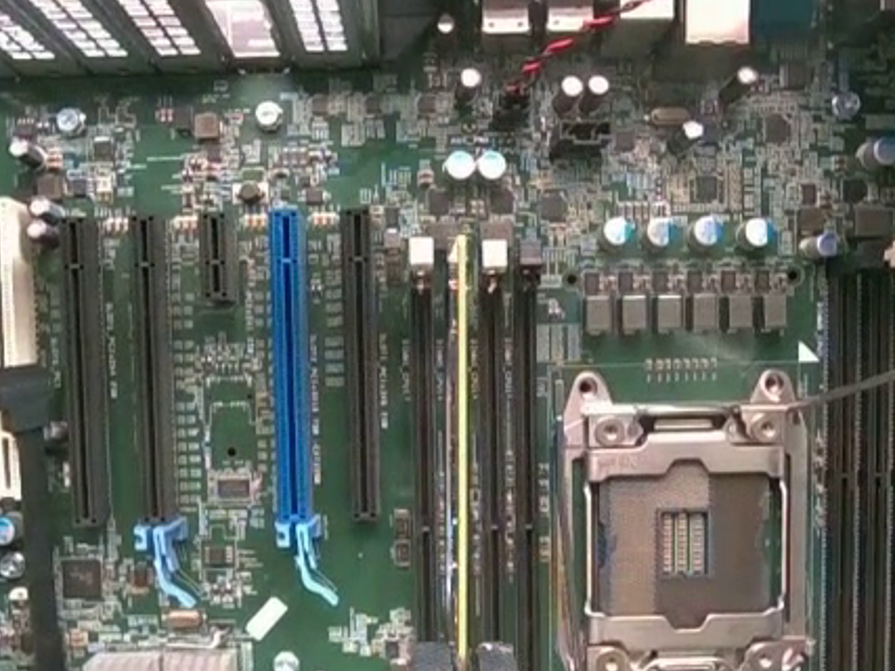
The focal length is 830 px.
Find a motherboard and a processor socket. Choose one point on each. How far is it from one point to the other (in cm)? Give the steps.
Motherboard: at (437, 347), depth ≈ 24.6 cm
Processor socket: at (682, 510), depth ≈ 24.8 cm
Offset in the image plane ≈ 8.8 cm
Depth offset = 24.8 − 24.6 = 0.2 cm
Distance = √(offset in the image plane² + depth offset²) = √(8.8² + 0.2²) = 8.8 cm
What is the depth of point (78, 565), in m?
0.251
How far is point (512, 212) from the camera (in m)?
0.246
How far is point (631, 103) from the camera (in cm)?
24.4
